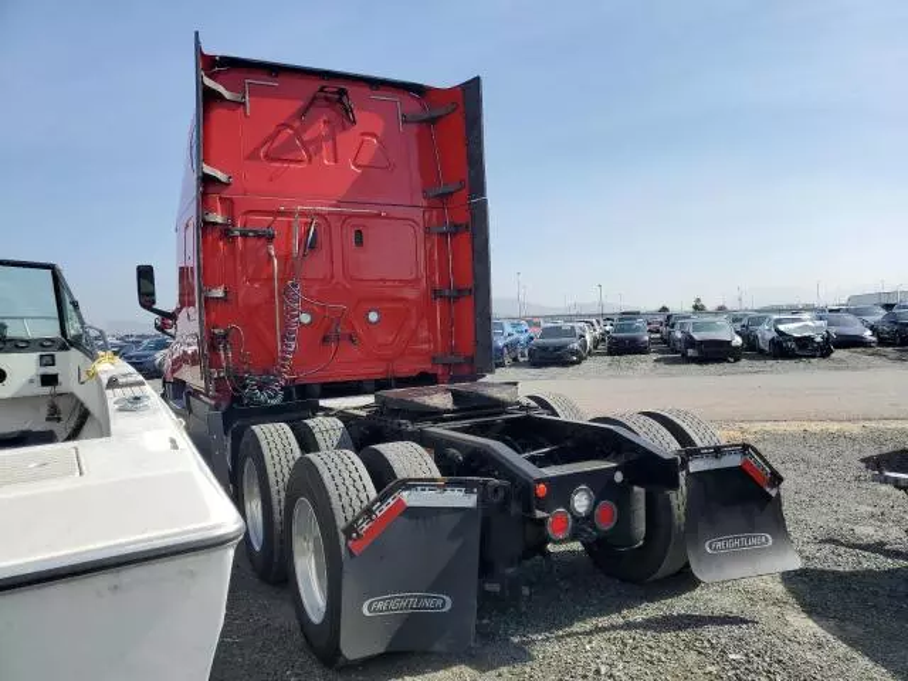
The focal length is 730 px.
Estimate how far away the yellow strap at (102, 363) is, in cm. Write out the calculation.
Edge pixels: (83, 379), (116, 356)
Actual size ≈ 24.4 cm
Size in the image = √((116 − 83)² + (379 − 356)²) = 40 px
Depth = focal length × actual size ÷ size in the image = 730 × 24.4 ÷ 40 = 445.3 cm
